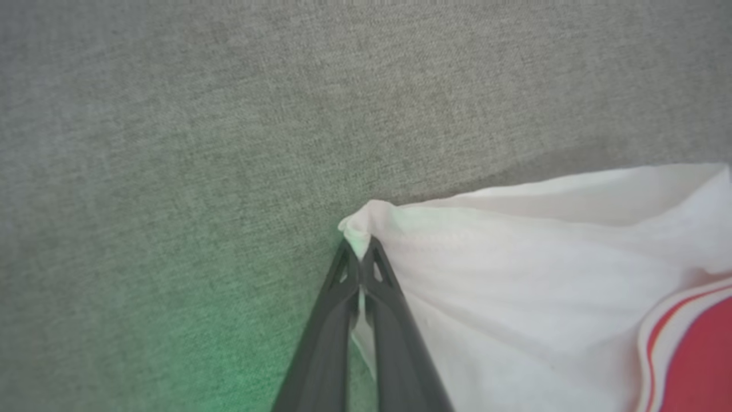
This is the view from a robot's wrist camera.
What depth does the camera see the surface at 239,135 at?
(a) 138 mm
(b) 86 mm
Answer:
(b) 86 mm
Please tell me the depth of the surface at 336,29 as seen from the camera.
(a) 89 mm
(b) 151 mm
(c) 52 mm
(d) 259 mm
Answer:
(a) 89 mm
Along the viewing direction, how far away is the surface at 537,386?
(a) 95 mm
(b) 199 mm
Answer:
(a) 95 mm
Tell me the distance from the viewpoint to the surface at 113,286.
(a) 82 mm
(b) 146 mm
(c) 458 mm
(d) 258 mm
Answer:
(a) 82 mm
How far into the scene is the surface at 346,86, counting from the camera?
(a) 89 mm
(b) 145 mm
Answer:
(a) 89 mm
